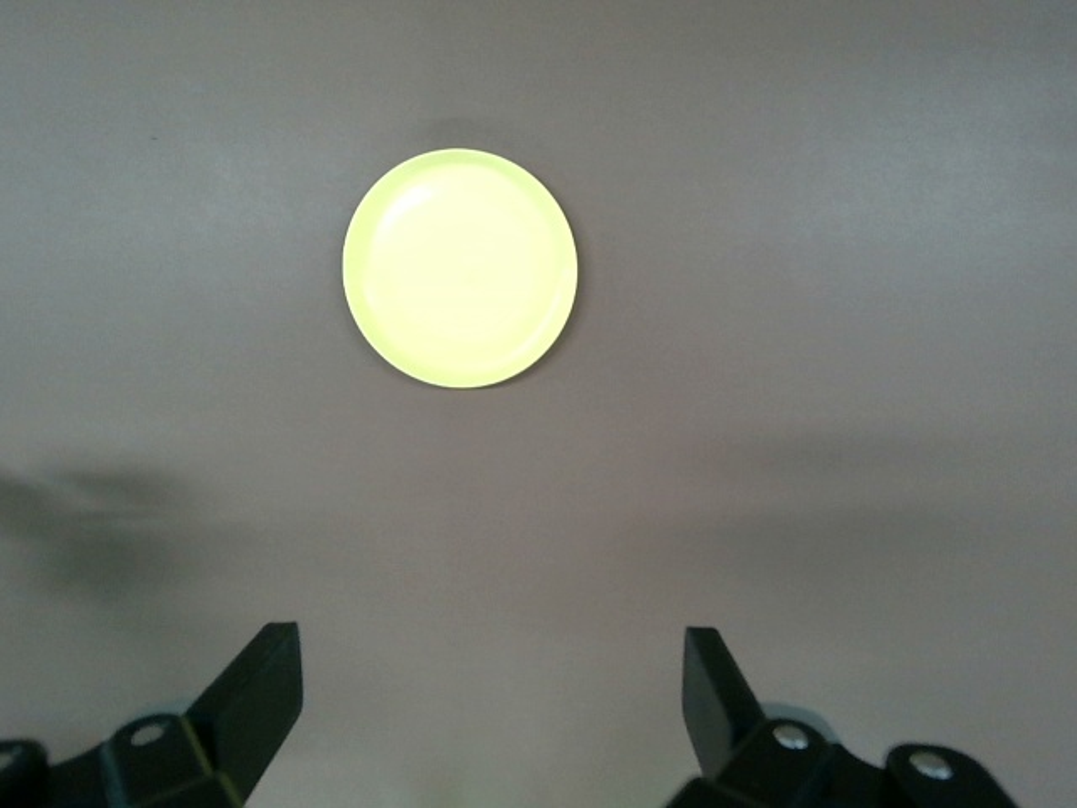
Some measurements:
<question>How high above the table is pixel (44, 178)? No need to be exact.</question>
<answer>0 cm.</answer>
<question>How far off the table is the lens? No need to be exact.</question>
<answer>54 cm.</answer>
